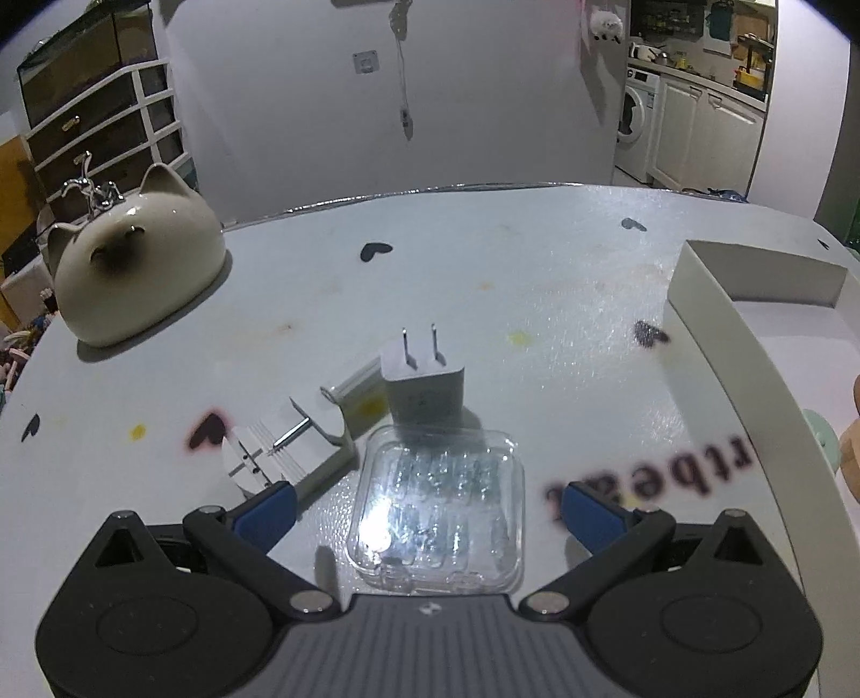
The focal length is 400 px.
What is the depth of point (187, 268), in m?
0.276
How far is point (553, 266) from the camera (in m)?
0.294
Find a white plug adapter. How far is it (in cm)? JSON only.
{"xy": [422, 384], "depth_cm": 17.2}
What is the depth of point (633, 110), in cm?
192.5
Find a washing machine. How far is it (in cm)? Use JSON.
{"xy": [634, 151], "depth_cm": 212.2}
